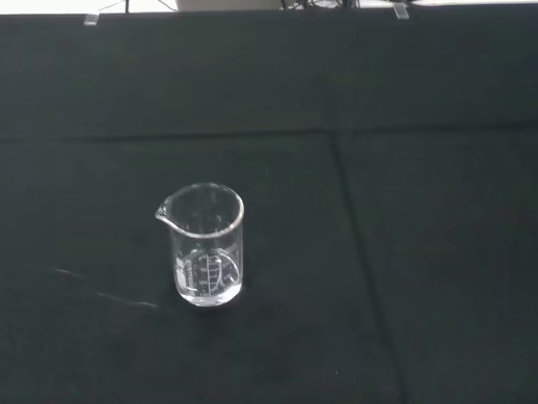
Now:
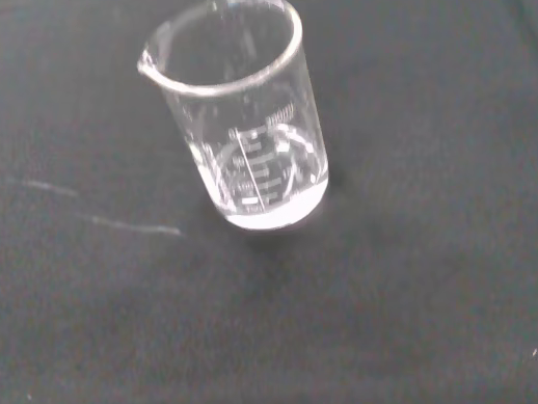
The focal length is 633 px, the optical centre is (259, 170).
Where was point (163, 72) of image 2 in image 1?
[169, 219]
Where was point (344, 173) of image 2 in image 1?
[251, 277]
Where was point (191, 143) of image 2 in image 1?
[178, 257]
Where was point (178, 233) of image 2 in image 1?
[155, 306]
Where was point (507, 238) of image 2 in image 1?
[330, 317]
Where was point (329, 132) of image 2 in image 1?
[242, 253]
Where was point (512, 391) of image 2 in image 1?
[326, 388]
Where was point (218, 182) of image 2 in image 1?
[186, 278]
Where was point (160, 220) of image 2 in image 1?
[143, 298]
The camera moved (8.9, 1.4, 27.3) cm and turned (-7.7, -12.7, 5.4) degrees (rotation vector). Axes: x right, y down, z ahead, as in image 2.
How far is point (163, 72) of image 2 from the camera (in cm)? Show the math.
Match in image 1: (169, 219)
Lens distortion: small
Without the rotation = (169, 219) rotated by (7.7, 12.7, -5.4) degrees = (311, 135)
Parallax in x = 311 - 163 = 148 px
Pixels from centre = 311 - 259 = 52 px
Depth = (focal length · move right - pixels from centre · move ahead) / parallax = (633 · 8.9 - 52 · 27.3) / 148 = (5633.7 - 1419.6) / 148 = 4214.1 / 148 = 28.5 cm
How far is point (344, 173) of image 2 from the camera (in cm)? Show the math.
Match in image 1: (251, 277)
Lens distortion: small
Without the rotation = (251, 277) rotated by (7.7, 12.7, -5.4) degrees = (399, 186)
Parallax in x = 399 - 344 = 55 px
Pixels from centre = 399 - 259 = 140 px
Depth = (focal length · move right - pixels from centre · move ahead) / parallax = (633 · 8.9 - 140 · 27.3) / 55 = (5633.7 - 3822) / 55 = 1811.7 / 55 = 32.9 cm
